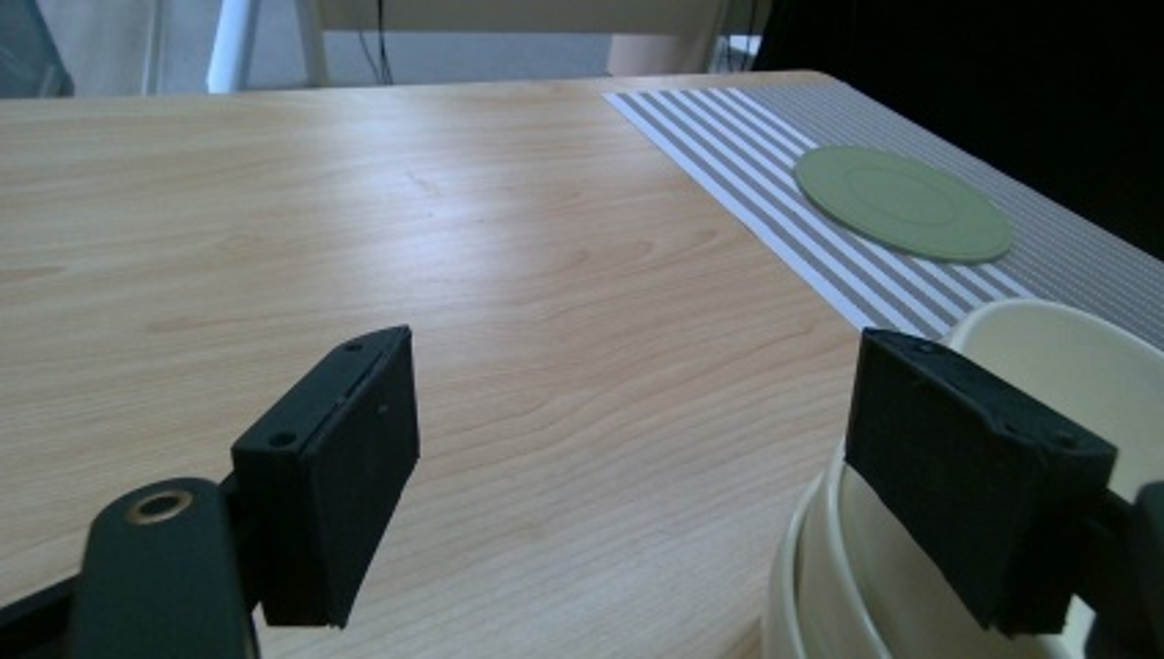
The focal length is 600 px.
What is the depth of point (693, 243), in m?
0.36
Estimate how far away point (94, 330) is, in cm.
25.0
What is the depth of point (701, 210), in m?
0.40
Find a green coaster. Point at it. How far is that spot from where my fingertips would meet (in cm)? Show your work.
Where the fingertips would meet: at (633, 369), depth ≈ 11.4 cm
Green coaster: at (910, 207), depth ≈ 43.5 cm
Ahead = object depth - fingertip depth = 43.5 - 11.4 = 32.1 cm
Right of the fingertips ≈ 23.1 cm
Down from the fingertips ≈ -9.8 cm
Total distance = √(ahead² + right² + down²) = √(32.1² + 23.1² + (-9.8)²) = 40.7 cm
